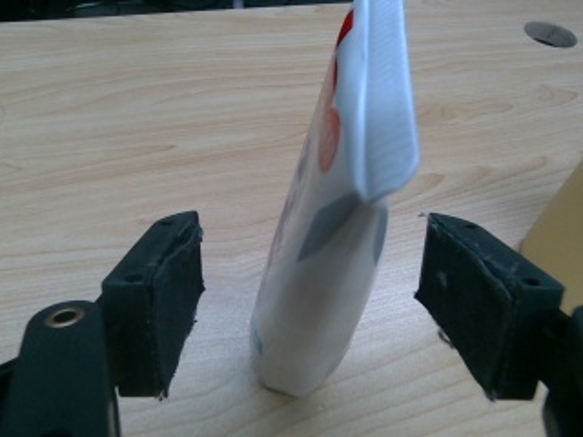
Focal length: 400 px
- camera depth of the spot at (419,332) (millimetres): 196
- distance camera to the spot at (119,57) (millimetres): 308
- distance camera to the spot at (288,133) (millimetres): 274
- the spot at (113,142) observed depth (millimetres): 253
